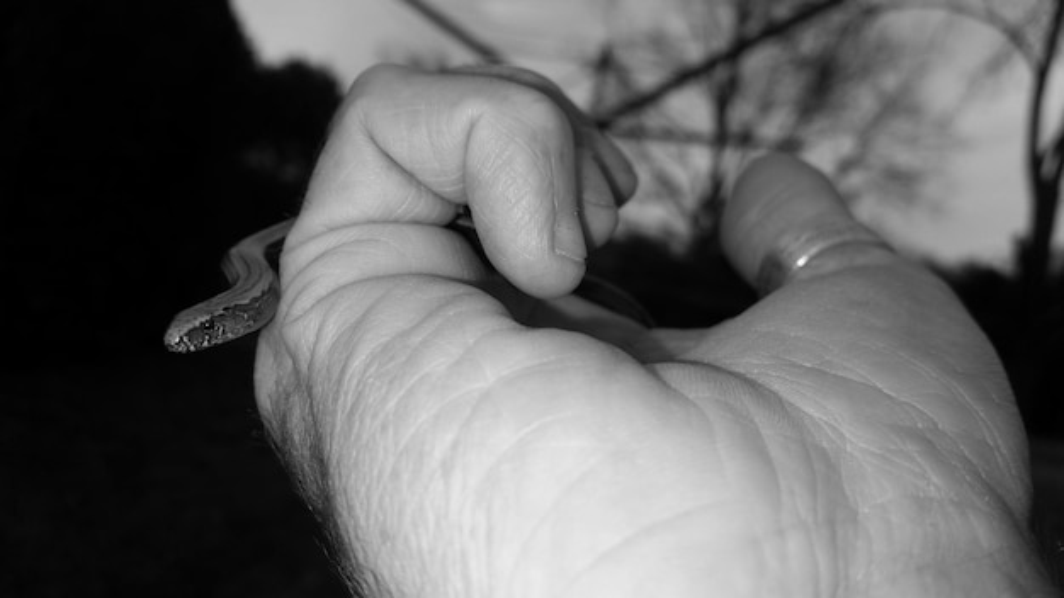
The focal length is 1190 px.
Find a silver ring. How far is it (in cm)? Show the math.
Position in the image: (809, 252)
Opposite edges: (757, 276), (869, 230)
Size in pixels = sqrt((869 - 757)^2 + (276 - 230)^2) = 121 px
True size: about 2.0 cm
Depth = focal length * true size / size in pixels = 1190 * 2.0 / 121 = 19.7 cm
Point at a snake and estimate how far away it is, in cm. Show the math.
Position in the image: (266, 293)
Opposite edges: (174, 316), (626, 293)
Size in pixels = sqrt((626 - 174)^2 + (316 - 293)^2) = 453 px
True size: about 9.4 cm
Depth = focal length * true size / size in pixels = 1190 * 9.4 / 453 = 24.7 cm
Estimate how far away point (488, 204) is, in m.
0.17
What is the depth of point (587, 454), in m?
0.13
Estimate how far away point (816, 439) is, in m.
0.14
